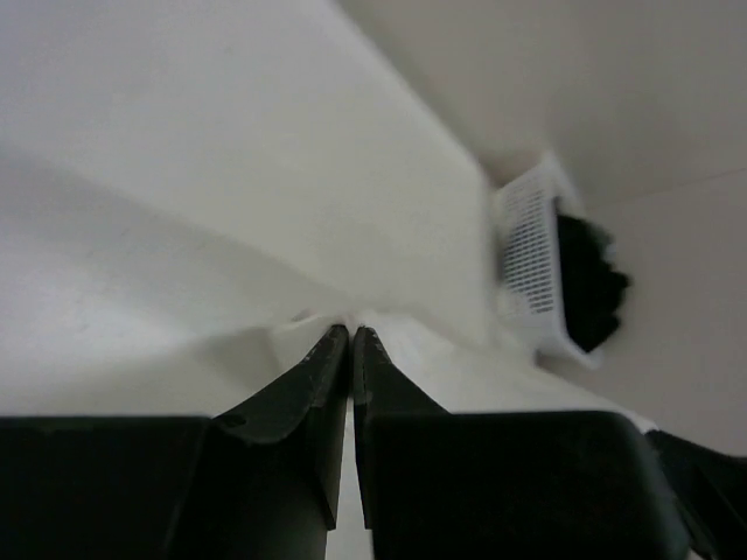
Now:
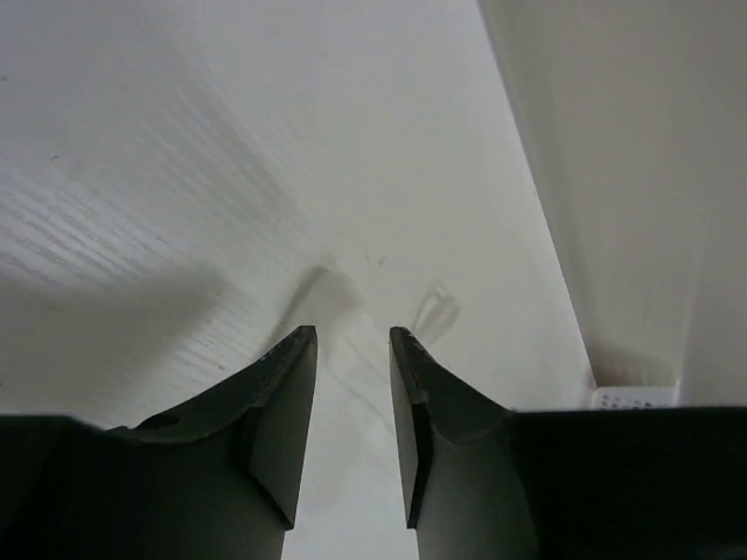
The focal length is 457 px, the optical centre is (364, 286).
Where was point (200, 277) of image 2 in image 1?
[126, 26]
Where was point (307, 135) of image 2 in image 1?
out of view
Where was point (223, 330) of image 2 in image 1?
[149, 56]
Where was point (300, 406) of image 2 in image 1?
on the gripper
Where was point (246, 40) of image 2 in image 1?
out of view
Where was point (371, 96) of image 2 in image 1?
out of view
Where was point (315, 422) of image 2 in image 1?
[227, 123]
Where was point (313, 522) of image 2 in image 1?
[250, 184]
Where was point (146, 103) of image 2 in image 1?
out of view
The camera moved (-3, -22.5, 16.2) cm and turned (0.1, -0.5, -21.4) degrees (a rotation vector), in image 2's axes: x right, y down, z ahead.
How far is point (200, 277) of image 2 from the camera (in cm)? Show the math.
Same point in image 1: (126, 26)
Lens distortion: small
Corrected for the turn = (126, 26) rotated by (-0.1, 0.5, 21.4) degrees = (242, -40)
Parallax in y = -40 - 277 = -317 px
Pixels from centre = -40 - 286 = -326 px
Depth = (focal length * move down - pixels from centre * move ahead) / parallax = (457 * (-22.5) - (-326) * 16.2) / (-317) = (-10282.5 - (-5281.2)) / (-317) = -5001.3 / (-317) = 15.8 cm
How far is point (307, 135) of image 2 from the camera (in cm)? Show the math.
Same point in image 1: out of view, so can't triangulate
Estimated depth ~ 18.2 cm
